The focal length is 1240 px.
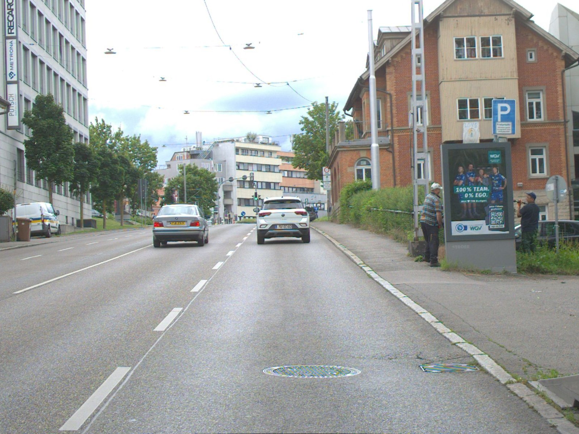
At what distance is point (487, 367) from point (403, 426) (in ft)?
10.2

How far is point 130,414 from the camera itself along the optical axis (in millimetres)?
8786

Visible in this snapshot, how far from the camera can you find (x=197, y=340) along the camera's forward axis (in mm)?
13260

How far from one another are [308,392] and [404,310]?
7299 mm

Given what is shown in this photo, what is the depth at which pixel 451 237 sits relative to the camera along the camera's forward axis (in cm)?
2566

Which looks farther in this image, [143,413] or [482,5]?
[482,5]

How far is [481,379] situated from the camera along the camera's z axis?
10.6 meters

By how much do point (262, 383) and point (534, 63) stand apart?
6512cm

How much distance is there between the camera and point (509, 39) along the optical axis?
239 ft

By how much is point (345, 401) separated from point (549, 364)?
2.75m

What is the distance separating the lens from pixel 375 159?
72.7 metres

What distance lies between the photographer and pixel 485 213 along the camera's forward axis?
24742 millimetres

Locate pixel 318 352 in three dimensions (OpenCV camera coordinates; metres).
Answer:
(0.29, 1.34, 12.37)

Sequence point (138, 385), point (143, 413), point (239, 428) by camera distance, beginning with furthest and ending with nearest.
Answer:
point (138, 385)
point (143, 413)
point (239, 428)

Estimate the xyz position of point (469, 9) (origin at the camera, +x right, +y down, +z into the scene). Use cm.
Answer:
(1042, -1193, 7161)

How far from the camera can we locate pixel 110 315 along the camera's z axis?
16082mm

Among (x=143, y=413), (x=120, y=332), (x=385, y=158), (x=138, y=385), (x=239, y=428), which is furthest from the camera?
(x=385, y=158)

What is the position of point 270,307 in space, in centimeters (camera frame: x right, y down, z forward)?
(-27, 126, 1724)

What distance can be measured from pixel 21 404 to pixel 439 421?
10.1 ft

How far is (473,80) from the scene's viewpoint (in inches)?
2811

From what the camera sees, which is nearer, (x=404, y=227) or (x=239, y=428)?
(x=239, y=428)

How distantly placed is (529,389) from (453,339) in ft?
11.8

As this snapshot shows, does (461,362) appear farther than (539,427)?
Yes
